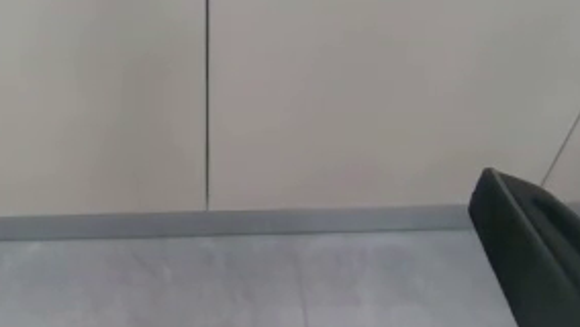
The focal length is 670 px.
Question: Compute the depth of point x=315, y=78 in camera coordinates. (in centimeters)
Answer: 75.4

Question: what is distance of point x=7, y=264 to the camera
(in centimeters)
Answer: 94.9

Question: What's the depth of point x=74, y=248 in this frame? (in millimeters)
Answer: 983

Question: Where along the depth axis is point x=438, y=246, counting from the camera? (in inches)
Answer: 41.0

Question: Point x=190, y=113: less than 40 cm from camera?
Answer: no

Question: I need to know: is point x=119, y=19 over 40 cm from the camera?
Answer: yes

